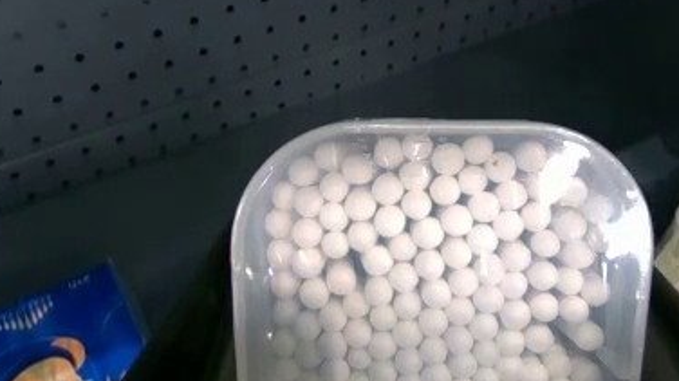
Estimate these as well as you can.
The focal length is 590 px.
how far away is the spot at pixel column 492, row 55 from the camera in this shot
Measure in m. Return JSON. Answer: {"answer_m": 0.544}
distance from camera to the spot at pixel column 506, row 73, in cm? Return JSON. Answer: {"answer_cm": 53.1}
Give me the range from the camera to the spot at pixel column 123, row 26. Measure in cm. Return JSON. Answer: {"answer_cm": 39.4}
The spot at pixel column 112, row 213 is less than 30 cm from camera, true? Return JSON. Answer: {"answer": false}
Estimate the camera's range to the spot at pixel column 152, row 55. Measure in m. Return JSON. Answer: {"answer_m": 0.417}
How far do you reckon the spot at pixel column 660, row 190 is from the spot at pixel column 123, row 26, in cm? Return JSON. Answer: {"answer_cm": 40.7}
